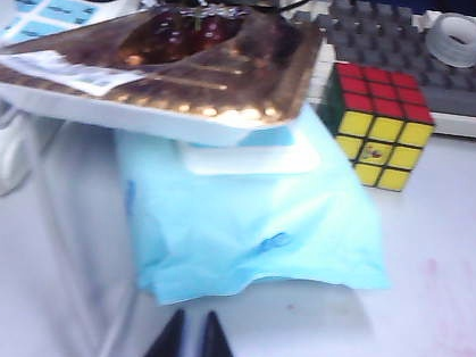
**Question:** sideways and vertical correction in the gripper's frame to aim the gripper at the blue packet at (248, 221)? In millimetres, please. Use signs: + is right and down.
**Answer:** [9, 75]

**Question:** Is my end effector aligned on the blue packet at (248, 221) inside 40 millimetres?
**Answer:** No.

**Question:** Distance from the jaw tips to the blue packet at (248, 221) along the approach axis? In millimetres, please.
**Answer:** 111

